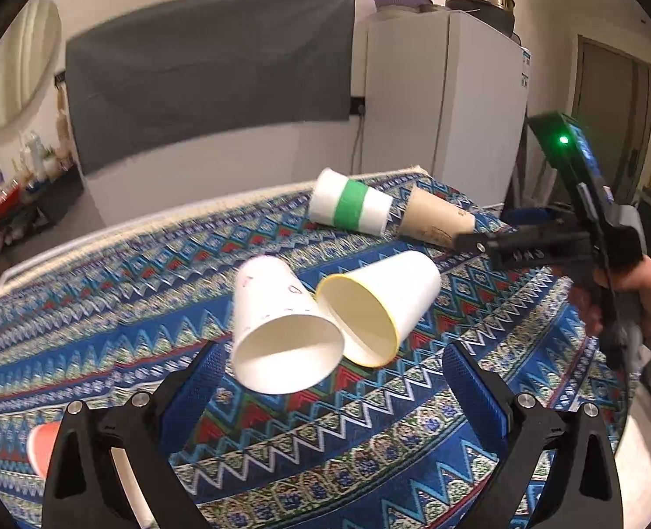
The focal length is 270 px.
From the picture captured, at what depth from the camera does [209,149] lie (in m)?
0.904

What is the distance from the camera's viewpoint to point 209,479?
120 millimetres

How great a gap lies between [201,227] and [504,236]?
35.9 centimetres

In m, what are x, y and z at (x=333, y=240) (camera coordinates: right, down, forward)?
(0.010, -0.029, 0.327)

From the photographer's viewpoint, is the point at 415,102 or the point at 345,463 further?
the point at 415,102

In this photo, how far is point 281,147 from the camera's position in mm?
1023

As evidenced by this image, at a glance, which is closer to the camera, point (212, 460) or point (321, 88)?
point (212, 460)

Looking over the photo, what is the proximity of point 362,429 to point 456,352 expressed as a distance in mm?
101

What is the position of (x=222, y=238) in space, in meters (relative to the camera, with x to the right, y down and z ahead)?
(-0.134, -0.033, 0.333)

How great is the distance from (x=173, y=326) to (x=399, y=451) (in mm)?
216

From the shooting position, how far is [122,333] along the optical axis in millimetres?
204

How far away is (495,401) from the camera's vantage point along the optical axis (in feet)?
0.210

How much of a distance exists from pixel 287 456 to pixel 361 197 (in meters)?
0.270

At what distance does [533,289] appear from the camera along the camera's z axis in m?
0.264

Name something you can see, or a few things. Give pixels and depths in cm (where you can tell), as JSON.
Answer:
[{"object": "dark cloth", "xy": [211, 79], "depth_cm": 73.9}, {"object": "yellow-rimmed white cup", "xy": [381, 306], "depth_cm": 15.9}, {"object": "patterned tablecloth", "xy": [377, 442], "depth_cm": 14.9}, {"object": "red-banded cup", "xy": [44, 446]}, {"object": "white fridge", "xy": [447, 100], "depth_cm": 63.7}]

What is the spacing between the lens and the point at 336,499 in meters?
0.118

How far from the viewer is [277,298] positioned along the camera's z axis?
0.520 ft

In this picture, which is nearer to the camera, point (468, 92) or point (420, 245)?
point (420, 245)
